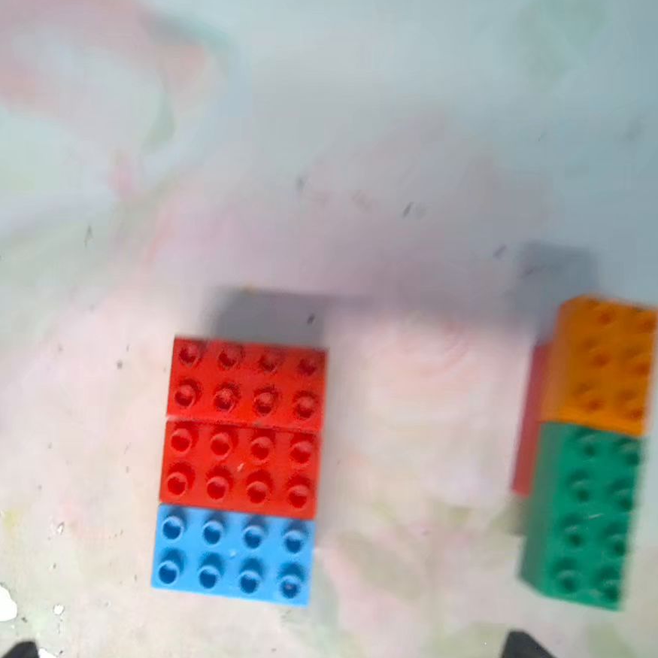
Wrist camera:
Input: What horizontal direction, left or right, takes the orange brick near column 605, row 335 to the blue lego brick near column 224, row 553 in this picture?
1: right
2: left
Output: 2: left
Input: Image-space vertical direction of the blue lego brick near column 224, row 553 relative to the orange brick near column 605, row 335: up or down?
1: down
2: up
Output: 1: down
